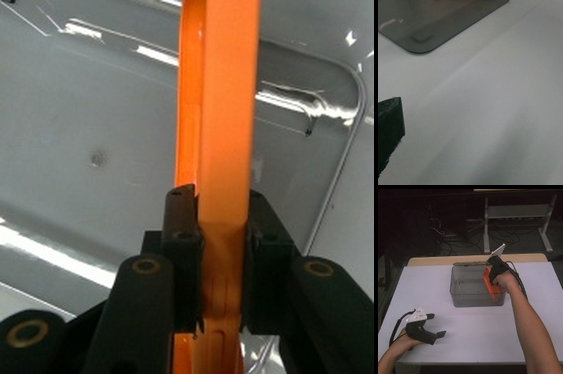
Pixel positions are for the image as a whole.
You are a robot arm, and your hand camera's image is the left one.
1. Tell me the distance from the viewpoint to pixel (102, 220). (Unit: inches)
In camera coordinates, pixel (102, 220) has a depth of 6.8 inches.
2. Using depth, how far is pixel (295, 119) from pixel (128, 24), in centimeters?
The distance separating pixel (295, 119) and pixel (128, 24) is roughly 9.4 centimeters.
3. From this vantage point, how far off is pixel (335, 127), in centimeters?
In camera coordinates, pixel (335, 127) has a depth of 15.8 centimeters.
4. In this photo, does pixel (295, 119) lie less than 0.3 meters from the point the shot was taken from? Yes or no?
Yes.
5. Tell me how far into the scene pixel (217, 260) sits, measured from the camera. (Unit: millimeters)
Seen from the camera, pixel (217, 260) lies at a depth of 80 millimeters.
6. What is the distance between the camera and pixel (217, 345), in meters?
Along the camera's viewing axis, pixel (217, 345) is 0.080 meters out.
